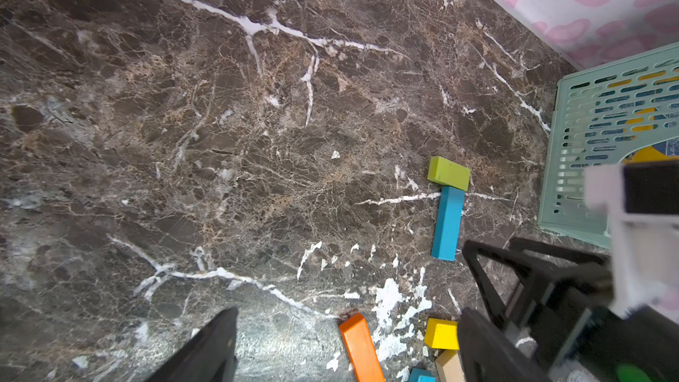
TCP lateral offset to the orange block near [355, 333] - Right: 0.8 centimetres.
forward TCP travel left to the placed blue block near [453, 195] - 23.2 centimetres.
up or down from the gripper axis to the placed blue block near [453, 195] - Down.
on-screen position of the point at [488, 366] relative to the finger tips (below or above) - Below.
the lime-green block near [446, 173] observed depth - 33.2 centimetres.
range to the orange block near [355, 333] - 28.3 centimetres.
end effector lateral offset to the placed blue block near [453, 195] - Right: 14.1 centimetres.
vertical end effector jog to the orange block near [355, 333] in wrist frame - Down: 18.1 centimetres.
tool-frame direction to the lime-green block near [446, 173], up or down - Down.
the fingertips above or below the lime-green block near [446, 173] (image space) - Below.
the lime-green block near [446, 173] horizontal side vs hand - Right.
